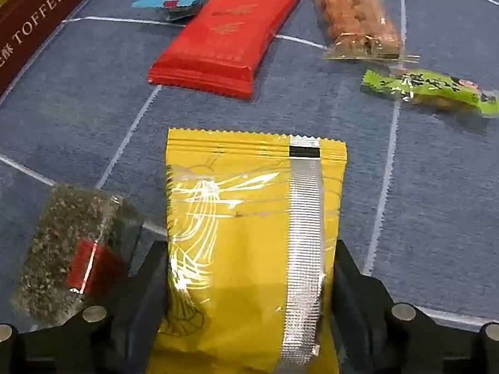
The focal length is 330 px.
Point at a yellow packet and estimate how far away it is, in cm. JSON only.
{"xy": [250, 256], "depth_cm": 10.5}
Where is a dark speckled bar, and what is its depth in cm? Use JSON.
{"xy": [76, 256], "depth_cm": 10.6}
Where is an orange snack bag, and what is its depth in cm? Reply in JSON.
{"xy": [358, 17], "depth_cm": 16.8}
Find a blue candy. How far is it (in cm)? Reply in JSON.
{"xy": [171, 4], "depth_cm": 17.6}
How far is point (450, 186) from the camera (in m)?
0.133
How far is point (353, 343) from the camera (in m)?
0.078
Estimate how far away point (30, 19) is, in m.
0.197
